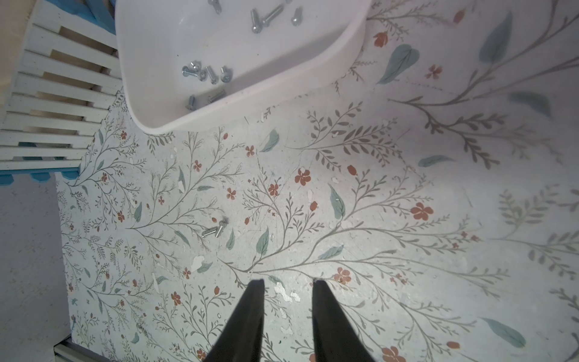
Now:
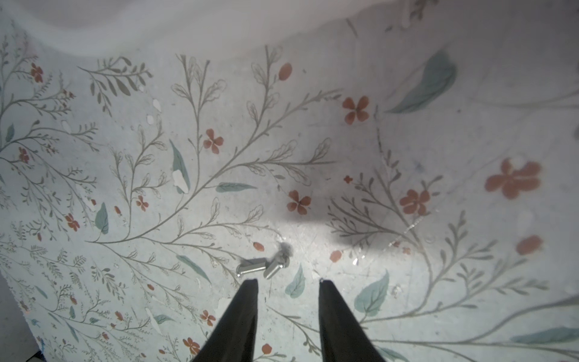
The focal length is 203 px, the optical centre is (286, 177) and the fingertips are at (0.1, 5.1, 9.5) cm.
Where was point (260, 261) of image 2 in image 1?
[214, 229]
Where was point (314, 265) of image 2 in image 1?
[238, 227]
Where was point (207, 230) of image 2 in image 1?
[191, 213]
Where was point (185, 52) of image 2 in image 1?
[189, 129]
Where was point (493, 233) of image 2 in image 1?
[301, 202]
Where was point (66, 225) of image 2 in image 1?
[116, 218]
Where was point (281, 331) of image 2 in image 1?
[224, 275]
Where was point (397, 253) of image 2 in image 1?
[270, 216]
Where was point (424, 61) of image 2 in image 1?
[269, 132]
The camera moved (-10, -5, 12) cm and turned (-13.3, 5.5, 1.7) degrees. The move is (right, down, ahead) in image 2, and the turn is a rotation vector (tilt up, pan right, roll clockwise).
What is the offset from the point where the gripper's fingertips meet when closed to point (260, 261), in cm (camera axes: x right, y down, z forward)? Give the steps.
Match in image 1: (214, 229)
Lens distortion: small
With the camera's turn undone = (214, 229) rotated by (13.3, -5.5, -1.7) degrees = (195, 184)
Disparity in y = 184 - 261 = -77 px
Pixels from centre = 184 - 177 = 7 px
Depth = (focal length · move down - pixels from centre · move ahead) / disparity = (203 · (-5) - 7 · 12) / (-77) = (-1015 - 84) / (-77) = -1099 / (-77) = 14.3 cm
Right of the camera ≈ -1.9 cm
Down from the camera ≈ 5.6 cm
From the fingertips = (right, down, depth) - fingertips = (-1.9, 5.6, 14.3) - (0.1, 5.1, 9.5) = (-2.0, 0.5, 4.8) cm
Between the fingers? no
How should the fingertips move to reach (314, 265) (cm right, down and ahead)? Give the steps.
Match in image 1: (238, 227)
Lens distortion: small
With the camera's turn undone = (238, 227) rotated by (13.3, -5.5, -1.7) degrees = (219, 181)
Disparity in x = 219 - 314 = -95 px
Pixels from centre = 219 - 286 = -67 px
Depth = (focal length · move right - pixels from centre · move ahead) / disparity = (203 · (-10) - (-67) · 12) / (-95) = (-2030 - (-804)) / (-95) = -1226 / (-95) = 12.9 cm
Right of the camera ≈ 1.7 cm
Down from the camera ≈ 5.2 cm
From the fingertips = (right, down, depth) - fingertips = (1.7, 5.2, 12.9) - (0.1, 5.1, 9.5) = (1.6, 0.1, 3.4) cm
Between the fingers? no
